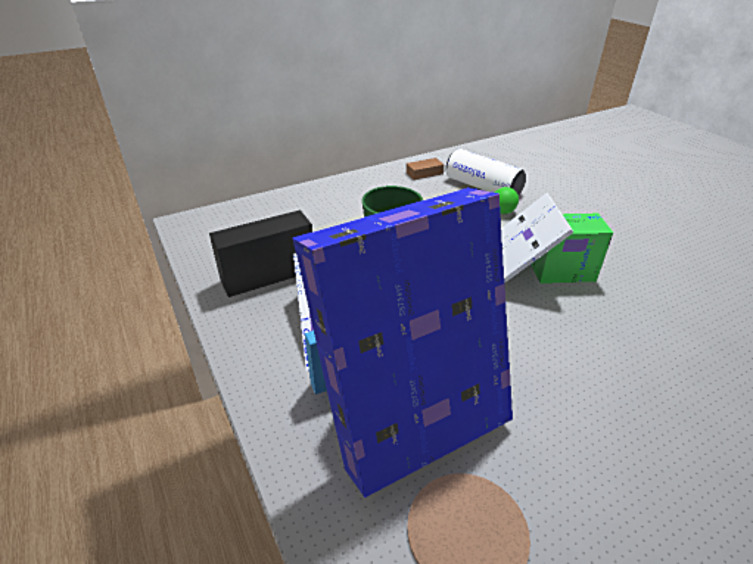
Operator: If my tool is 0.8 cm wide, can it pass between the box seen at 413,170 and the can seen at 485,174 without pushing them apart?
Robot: Yes.
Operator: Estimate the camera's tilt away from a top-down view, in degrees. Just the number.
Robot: 52
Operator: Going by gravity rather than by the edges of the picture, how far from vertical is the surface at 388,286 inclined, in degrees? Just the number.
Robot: 18
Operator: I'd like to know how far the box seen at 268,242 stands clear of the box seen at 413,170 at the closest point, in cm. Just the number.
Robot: 29.2
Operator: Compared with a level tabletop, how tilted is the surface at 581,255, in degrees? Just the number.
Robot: 90
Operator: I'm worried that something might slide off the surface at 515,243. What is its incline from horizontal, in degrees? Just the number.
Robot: 46
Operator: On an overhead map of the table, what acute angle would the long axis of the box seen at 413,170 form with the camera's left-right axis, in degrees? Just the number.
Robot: 24
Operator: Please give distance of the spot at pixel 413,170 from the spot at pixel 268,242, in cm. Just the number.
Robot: 36.8
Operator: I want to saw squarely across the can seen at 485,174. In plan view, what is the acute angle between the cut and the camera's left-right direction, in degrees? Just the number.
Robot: 49
